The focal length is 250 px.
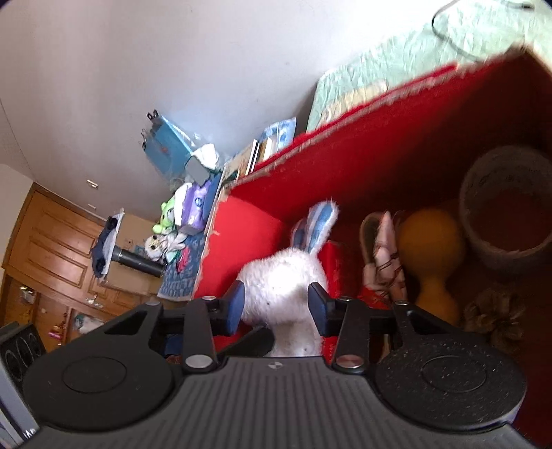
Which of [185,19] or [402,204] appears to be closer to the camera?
[402,204]

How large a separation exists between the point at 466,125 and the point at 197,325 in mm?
176

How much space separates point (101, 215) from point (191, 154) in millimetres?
1761

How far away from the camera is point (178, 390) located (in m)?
0.047

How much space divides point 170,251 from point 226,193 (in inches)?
24.33

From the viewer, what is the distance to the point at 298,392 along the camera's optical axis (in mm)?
47

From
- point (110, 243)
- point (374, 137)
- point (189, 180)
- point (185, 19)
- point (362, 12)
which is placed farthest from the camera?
point (110, 243)

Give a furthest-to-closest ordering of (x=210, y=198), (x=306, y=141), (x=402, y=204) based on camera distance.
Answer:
(x=210, y=198)
(x=402, y=204)
(x=306, y=141)

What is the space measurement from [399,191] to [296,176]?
8.9 centimetres

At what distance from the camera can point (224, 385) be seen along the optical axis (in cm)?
4.9

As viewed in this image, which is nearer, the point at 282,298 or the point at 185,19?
the point at 282,298

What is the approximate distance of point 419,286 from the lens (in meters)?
0.163

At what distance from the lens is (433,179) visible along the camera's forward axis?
6.71 inches

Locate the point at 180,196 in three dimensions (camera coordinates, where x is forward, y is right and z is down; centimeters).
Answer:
(73.5, -28.7, -8.1)

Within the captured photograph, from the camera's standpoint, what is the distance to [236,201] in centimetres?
26.8

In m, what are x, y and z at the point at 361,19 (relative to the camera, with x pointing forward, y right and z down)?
(0.359, 0.163, -0.392)

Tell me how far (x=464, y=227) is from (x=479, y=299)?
0.048 m

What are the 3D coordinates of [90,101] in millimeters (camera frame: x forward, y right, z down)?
(675, -677, -442)

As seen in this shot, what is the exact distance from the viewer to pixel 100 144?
918mm

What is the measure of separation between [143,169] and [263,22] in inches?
34.60

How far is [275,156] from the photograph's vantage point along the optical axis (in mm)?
208

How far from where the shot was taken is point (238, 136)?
0.766 m

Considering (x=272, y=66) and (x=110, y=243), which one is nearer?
(x=272, y=66)
